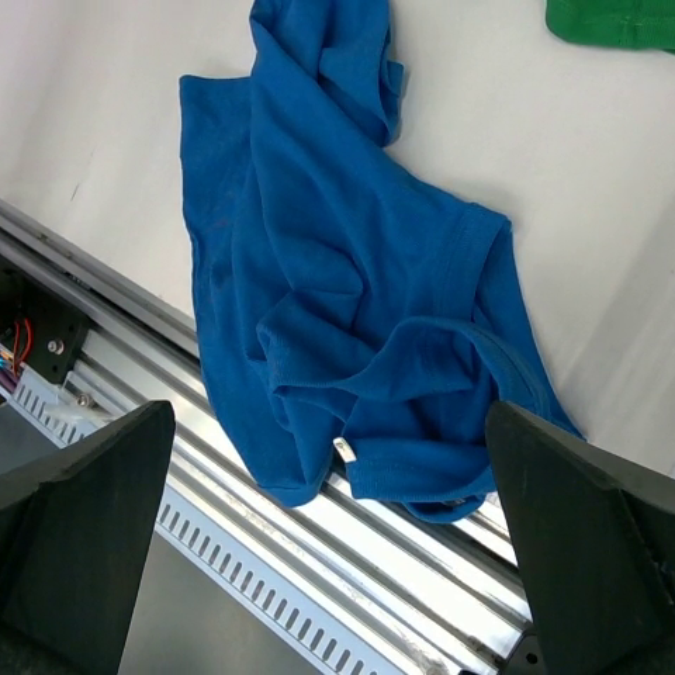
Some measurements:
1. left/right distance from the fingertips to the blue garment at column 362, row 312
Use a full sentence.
With respect to the gripper tips, the lateral displacement of the blue garment is 0.021 m to the right.
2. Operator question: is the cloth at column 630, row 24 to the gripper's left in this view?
No
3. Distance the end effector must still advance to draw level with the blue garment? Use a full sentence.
Along the tool axis, the blue garment sits beyond the tool tip by 0.172 m.
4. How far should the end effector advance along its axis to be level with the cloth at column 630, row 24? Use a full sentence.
The remaining forward travel before the fingers are even with the cloth at column 630, row 24 is 0.262 m.
